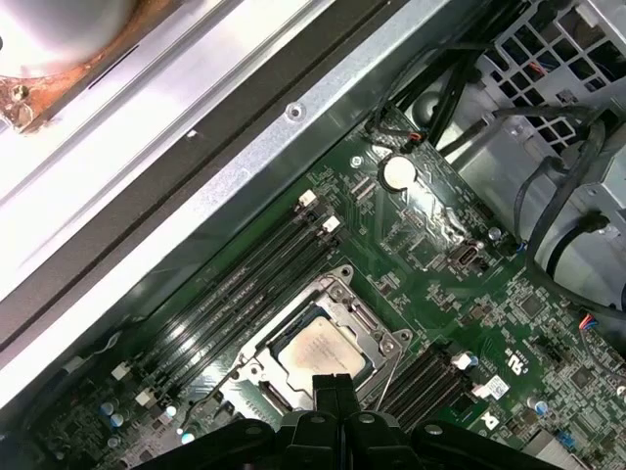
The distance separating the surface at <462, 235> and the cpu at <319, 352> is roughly 11.7 cm.
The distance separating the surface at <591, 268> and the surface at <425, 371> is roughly 13.9 cm.
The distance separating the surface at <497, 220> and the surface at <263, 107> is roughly 20.6 cm.
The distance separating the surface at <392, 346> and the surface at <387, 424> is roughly 13.5 cm.
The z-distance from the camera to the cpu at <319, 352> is 23.6 cm.
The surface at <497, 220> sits 25.0 cm from the camera.
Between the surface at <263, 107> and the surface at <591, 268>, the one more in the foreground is the surface at <263, 107>.
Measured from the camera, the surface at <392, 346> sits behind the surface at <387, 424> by 13.1 cm.
